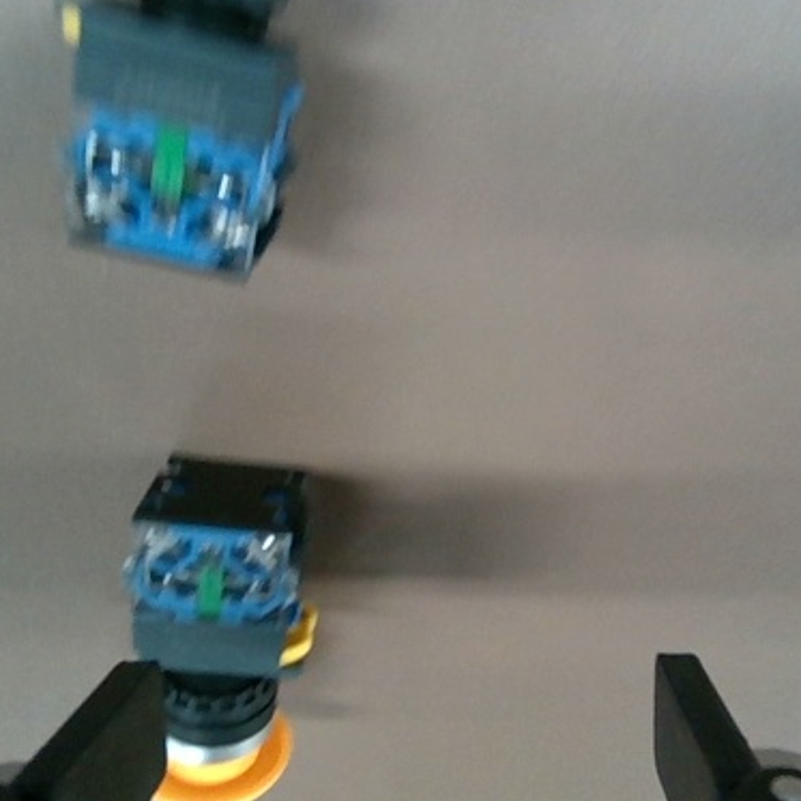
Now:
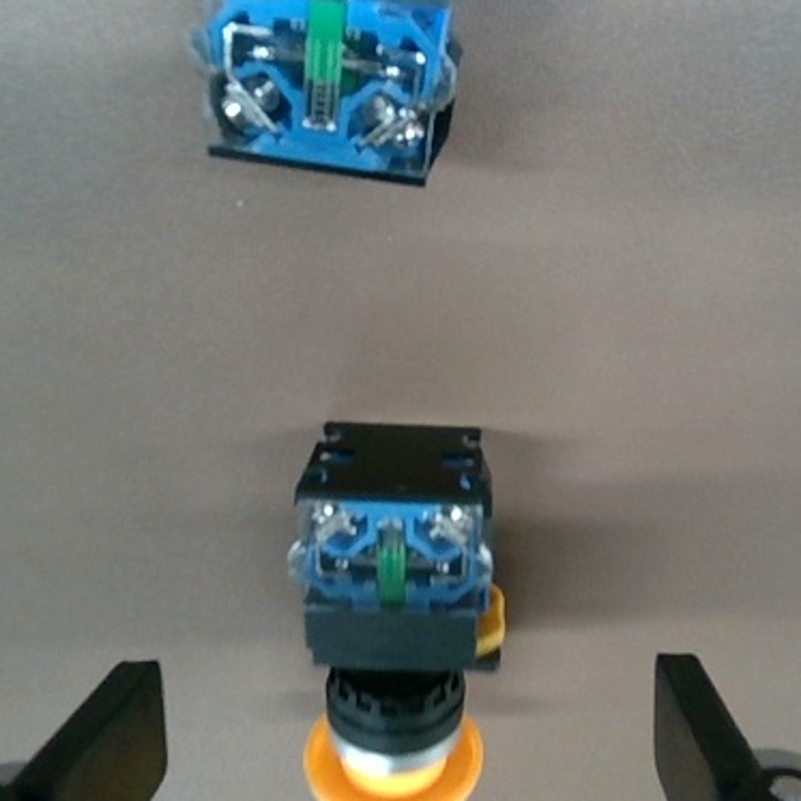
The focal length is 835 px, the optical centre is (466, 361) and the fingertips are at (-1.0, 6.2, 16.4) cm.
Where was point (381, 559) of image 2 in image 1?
[201, 577]
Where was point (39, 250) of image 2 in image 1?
out of view
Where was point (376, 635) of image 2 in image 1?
[195, 642]
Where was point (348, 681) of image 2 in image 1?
[171, 681]
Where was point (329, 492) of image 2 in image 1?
[161, 517]
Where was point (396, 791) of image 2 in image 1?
[207, 778]
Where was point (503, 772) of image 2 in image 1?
[313, 765]
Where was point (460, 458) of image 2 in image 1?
[280, 494]
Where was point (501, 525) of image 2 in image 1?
[320, 550]
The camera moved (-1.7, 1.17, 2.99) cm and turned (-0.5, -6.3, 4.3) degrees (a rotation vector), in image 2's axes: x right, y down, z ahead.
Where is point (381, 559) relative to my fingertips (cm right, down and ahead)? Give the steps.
Match in image 1: (201, 577)
Lens distortion: small
With the camera's turn undone = (201, 577) rotated by (0.5, 6.3, -4.3) degrees = (315, 579)
Disparity in x = 315 - 381 = -66 px
Pixels from centre = 315 - 466 = -151 px
Depth = (focal length * move right - pixels from centre * move ahead) / disparity = (835 * (-1.7) - (-151) * 2.99) / (-66) = (-1419.5 - (-451.49)) / (-66) = -968.01 / (-66) = 14.7 cm
Right of the camera = (x - centre x) * depth / focal length = (381 - 466) * 14.7 / 835 = -1.5 cm
Down from the camera = (y - centre y) * depth / focal length = (559 - 361) * 14.7 / 835 = 3.5 cm
Offset = (right, down, depth) - fingertips = (-1.5, 3.5, 14.7) - (-1.0, 6.2, 16.4) = (-0.5, -2.7, -1.7) cm
Between the fingers? no
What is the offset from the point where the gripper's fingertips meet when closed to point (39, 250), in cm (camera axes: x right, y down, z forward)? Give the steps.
Match in image 1: out of view, so can't triangulate
Depth by eye ≈ 15.2 cm
Right of the camera = (x - centre x) * depth / focal length = (39 - 466) * 15.2 / 835 = -7.8 cm
Down from the camera = (y - centre y) * depth / focal length = (250 - 361) * 15.2 / 835 = -2.0 cm
Offset = (right, down, depth) - fingertips = (-7.8, -2.0, 15.2) - (-1.0, 6.2, 16.4) = (-6.8, -8.2, -1.2) cm
Between the fingers? no
